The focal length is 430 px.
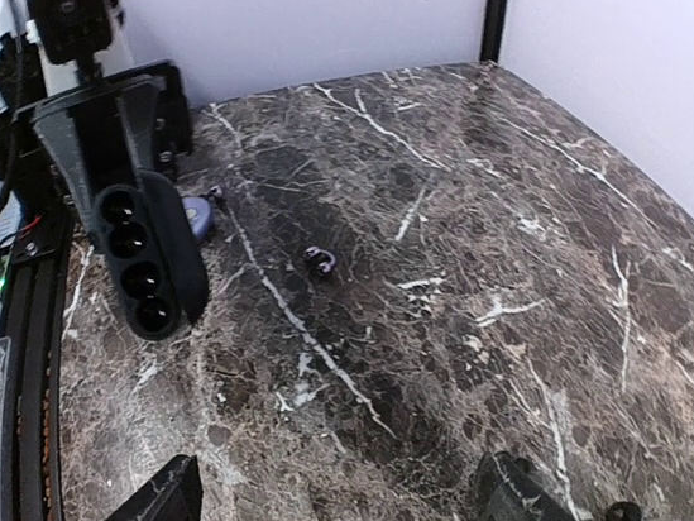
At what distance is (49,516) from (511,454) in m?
0.33

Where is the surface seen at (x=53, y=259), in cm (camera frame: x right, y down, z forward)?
(-30.8, -0.1, 38.4)

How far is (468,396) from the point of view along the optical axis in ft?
0.96

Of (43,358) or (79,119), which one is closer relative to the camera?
(79,119)

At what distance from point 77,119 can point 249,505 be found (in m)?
0.25

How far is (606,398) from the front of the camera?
28.2 cm

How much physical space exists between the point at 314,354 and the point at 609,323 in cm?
25.6

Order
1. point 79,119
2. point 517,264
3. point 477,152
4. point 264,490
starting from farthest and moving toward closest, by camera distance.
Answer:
point 477,152 → point 517,264 → point 264,490 → point 79,119

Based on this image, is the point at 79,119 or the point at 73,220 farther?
the point at 73,220

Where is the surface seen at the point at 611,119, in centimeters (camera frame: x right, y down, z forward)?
(39.9, -21.1, 54.7)

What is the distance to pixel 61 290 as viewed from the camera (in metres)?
0.36

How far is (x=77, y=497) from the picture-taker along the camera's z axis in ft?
0.76

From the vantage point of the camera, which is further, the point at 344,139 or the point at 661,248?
the point at 344,139

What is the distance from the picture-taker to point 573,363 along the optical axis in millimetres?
306

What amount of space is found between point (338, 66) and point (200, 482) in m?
0.71

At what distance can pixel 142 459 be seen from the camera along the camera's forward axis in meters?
0.26

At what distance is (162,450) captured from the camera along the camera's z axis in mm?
262

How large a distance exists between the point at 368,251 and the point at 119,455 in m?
0.27

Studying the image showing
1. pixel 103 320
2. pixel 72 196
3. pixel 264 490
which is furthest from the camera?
pixel 103 320

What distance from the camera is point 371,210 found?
0.43 metres

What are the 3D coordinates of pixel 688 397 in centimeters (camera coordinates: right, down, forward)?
(28.8, 11.5, 27.4)

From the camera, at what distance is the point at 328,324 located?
1.106 feet

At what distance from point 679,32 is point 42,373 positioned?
78.8cm
